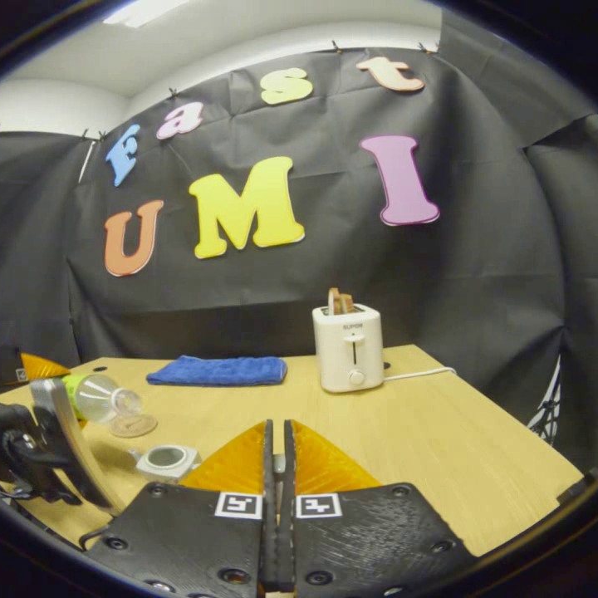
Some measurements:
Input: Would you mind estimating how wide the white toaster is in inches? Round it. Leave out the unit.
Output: 5
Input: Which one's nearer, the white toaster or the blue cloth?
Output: white toaster
